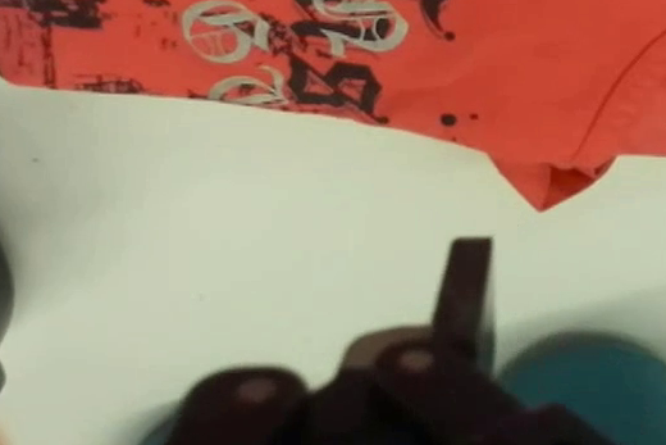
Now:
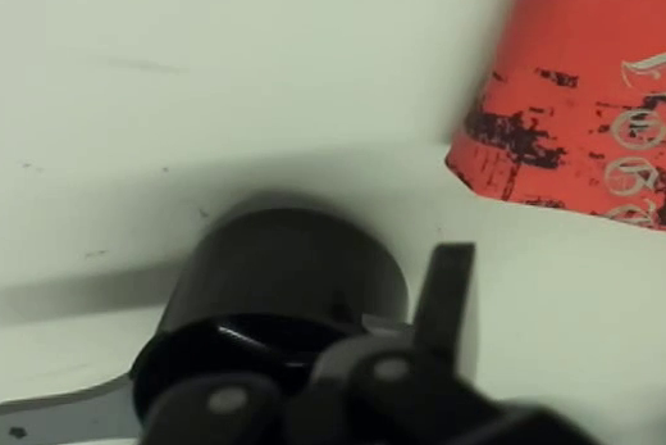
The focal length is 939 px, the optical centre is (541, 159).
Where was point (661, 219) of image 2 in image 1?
[297, 96]
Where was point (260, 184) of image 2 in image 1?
out of view
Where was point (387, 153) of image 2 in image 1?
out of view
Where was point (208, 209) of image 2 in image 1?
out of view
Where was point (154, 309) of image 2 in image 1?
out of view
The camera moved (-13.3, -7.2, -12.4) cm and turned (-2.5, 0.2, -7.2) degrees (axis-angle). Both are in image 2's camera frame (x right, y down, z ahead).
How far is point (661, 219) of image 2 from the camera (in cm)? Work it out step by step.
Match in image 1: (297, 96)
Lens distortion: small
With the camera's turn undone = (297, 96) rotated by (2.5, -0.2, 7.2) degrees = (305, 24)
Disparity in x = 305 - 661 = -356 px
Pixels from centre = 305 - 541 = -236 px
Depth = (focal length * move right - pixels from centre * move ahead) / disparity = (939 * (-13.3) - (-236) * (-12.4)) / (-356) = (-12488.7 - 2926.4) / (-356) = -15415.1 / (-356) = 43.3 cm
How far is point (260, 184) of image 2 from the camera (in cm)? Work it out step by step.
Match in image 1: out of view, so can't triangulate
Depth ~ 44.2 cm
